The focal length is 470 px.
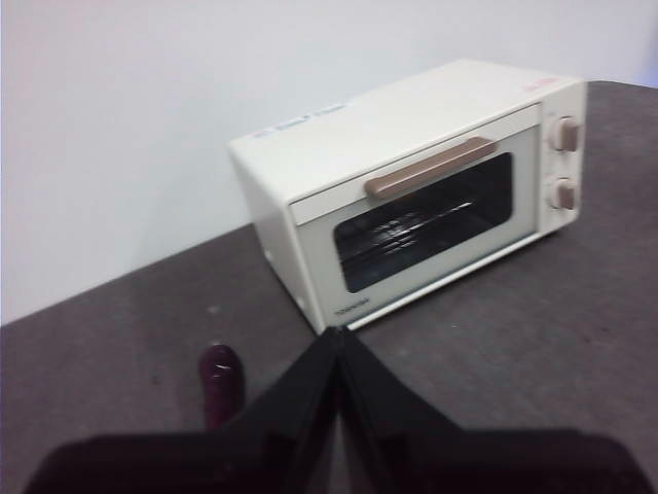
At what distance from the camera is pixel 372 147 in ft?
1.543

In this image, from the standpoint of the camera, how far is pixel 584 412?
0.410 metres

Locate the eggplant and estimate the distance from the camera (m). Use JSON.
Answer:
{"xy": [221, 379], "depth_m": 0.491}

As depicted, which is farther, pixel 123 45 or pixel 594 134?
pixel 594 134

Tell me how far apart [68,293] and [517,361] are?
681 millimetres

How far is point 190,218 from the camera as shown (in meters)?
0.792

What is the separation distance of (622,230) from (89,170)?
2.426ft

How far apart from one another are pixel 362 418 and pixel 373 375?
15 millimetres

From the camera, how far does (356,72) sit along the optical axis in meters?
0.793

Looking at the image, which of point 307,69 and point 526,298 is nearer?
point 526,298

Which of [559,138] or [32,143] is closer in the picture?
[559,138]

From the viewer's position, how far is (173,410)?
0.518 meters

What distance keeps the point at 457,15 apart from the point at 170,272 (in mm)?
660

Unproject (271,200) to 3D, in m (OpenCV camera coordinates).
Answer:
(-0.062, -0.045, 0.445)

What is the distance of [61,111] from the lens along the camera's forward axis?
643mm

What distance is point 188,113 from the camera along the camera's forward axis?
71.3 cm

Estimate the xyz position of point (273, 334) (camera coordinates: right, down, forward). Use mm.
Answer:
(-78, 110, 584)

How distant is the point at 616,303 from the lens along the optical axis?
503 mm

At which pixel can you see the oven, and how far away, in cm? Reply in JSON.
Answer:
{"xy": [411, 185], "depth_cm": 42.7}
